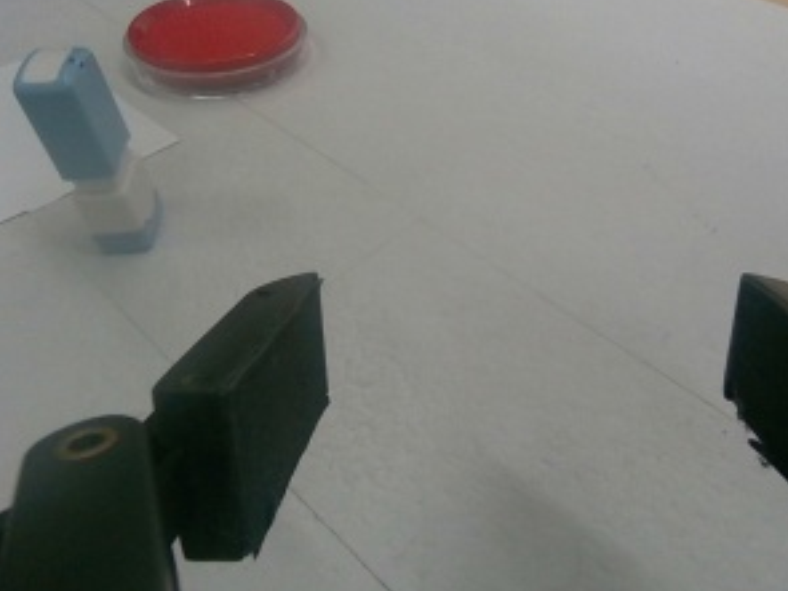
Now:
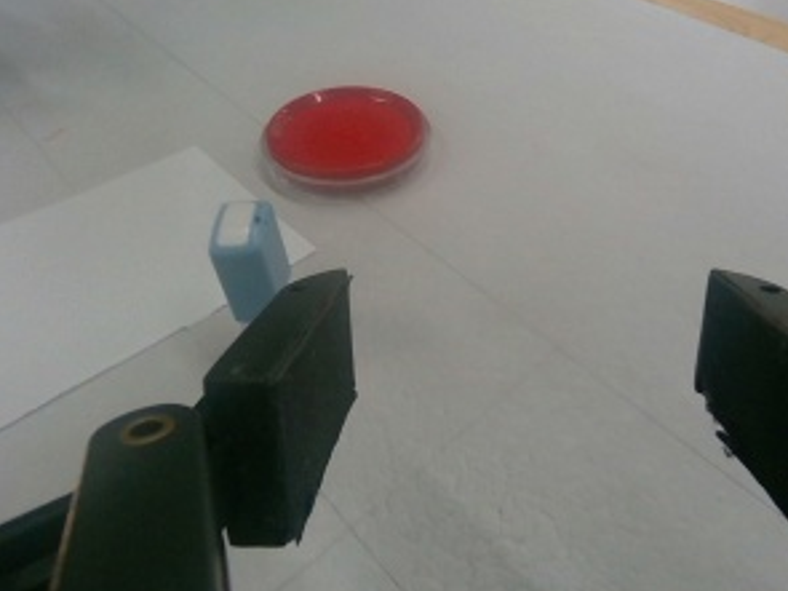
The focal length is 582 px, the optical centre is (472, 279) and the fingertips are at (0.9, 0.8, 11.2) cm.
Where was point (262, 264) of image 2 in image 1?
[80, 111]
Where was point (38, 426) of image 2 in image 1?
out of view
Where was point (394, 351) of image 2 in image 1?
[251, 226]
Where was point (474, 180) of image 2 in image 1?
[351, 76]
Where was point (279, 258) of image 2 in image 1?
[105, 109]
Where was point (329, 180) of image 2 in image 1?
[193, 73]
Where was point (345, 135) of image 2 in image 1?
[213, 31]
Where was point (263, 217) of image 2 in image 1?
[79, 60]
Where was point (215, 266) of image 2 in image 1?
[26, 112]
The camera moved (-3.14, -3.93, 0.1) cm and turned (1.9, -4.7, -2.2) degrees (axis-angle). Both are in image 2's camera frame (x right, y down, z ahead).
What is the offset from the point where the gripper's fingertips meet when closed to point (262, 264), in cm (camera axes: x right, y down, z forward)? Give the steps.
Same point in image 1: (80, 111)
Lens distortion: small
Without the rotation = (80, 111) rotated by (-1.9, 4.7, 2.2) degrees = (155, 126)
Disparity in y = 126 − 264 = -138 px
Pixels from centre = 126 − 279 = -153 px
Depth = (focal length × move down − pixels from centre × move ahead) ÷ disparity = (582 × (-3.93) − (-153) × 0.1) ÷ (-138) = (-2287.26 − (-15.3)) ÷ (-138) = -2271.96 ÷ (-138) = 16.5 cm
Right of the camera = (x − centre x) × depth ÷ focal length = (262 − 472) × 16.5 ÷ 582 = -6.0 cm
Down from the camera = (y − centre y) × depth ÷ focal length = (264 − 279) × 16.5 ÷ 582 = -0.4 cm
Offset = (right, down, depth) − fingertips = (-6.0, -0.4, 16.5) − (0.9, 0.8, 11.2) = (-6.9, -1.2, 5.3) cm
Between the fingers? no
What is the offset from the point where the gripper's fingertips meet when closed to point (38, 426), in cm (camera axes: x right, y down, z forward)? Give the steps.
Same point in image 1: out of view, so can't triangulate
Depth by eye ≈ 18.1 cm
Right of the camera ≈ -13.7 cm
Down from the camera ≈ 4.6 cm
Offset = (right, down, depth) − fingertips = (-13.7, 4.6, 18.1) − (0.9, 0.8, 11.2) = (-14.6, 3.8, 6.9) cm
Between the fingers? no
